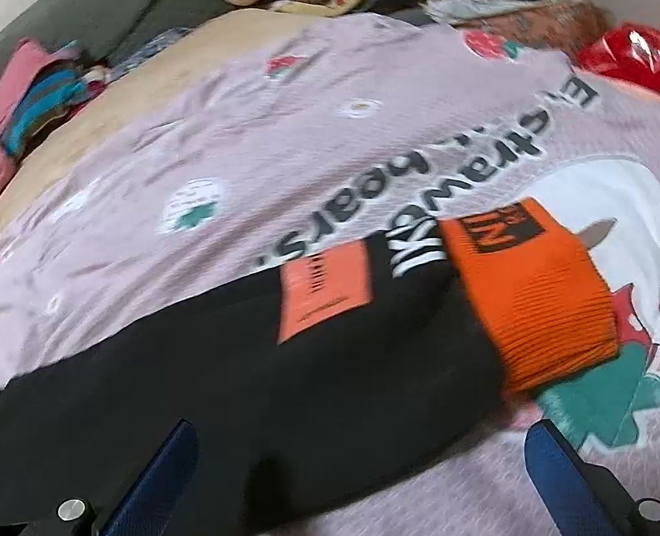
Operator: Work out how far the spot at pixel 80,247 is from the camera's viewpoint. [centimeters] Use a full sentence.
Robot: The spot at pixel 80,247 is at a depth of 30.7 cm.
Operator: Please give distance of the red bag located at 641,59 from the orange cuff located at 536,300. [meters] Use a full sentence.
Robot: The estimated distance from the orange cuff located at 536,300 to the red bag located at 641,59 is 1.211 m.
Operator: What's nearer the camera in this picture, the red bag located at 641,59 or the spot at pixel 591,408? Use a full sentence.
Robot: In the depth comparison of the red bag located at 641,59 and the spot at pixel 591,408, the closer one is the spot at pixel 591,408.
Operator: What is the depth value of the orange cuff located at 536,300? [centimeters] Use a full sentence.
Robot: The camera sees the orange cuff located at 536,300 at a depth of 11.1 cm.
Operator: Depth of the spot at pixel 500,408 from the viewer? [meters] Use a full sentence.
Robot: The spot at pixel 500,408 is at a depth of 0.112 m.
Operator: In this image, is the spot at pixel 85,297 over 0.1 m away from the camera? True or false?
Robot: true
